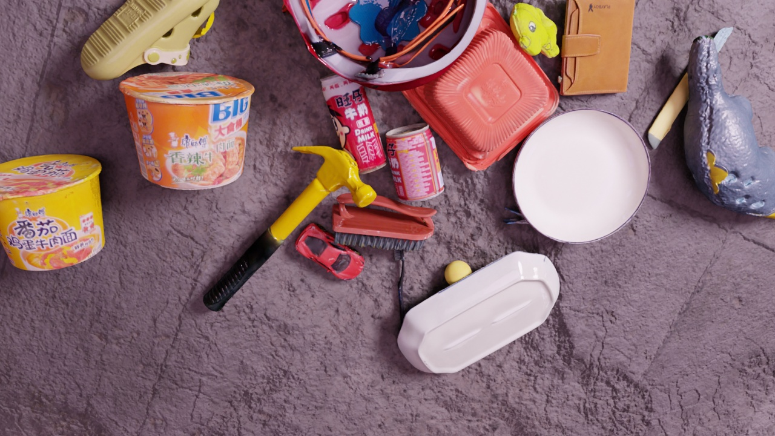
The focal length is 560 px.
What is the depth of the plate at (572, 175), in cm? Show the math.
Edge pixels: (512, 175), (650, 175)
Real size ≈ 19.6 cm
Size in pixels = 650 - 512 = 138 px
Distance from the camera = focal length × real size / size in pixels = 560 × 19.6 / 138 = 79.5 cm
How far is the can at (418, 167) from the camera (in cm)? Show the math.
Edge pixels: (406, 125), (422, 200)
Real size ≈ 10.4 cm
Size in pixels = √((422 - 406)² + (200 - 125)²) = 77 px
Distance from the camera = focal length × real size / size in pixels = 560 × 10.4 / 77 = 75.6 cm
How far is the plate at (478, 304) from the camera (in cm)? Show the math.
Edge pixels: (404, 357), (557, 272)
Real size ≈ 26.3 cm
Size in pixels = √((557 - 404)² + (357 - 272)²) = 175 px
Distance from the camera = focal length × real size / size in pixels = 560 × 26.3 / 175 = 84.2 cm
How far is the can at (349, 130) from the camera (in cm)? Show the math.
Edge pixels: (337, 75), (372, 171)
Real size ≈ 13.6 cm
Size in pixels = √((372 - 337)² + (171 - 75)²) = 102 px
Distance from the camera = focal length × real size / size in pixels = 560 × 13.6 / 102 = 74.7 cm
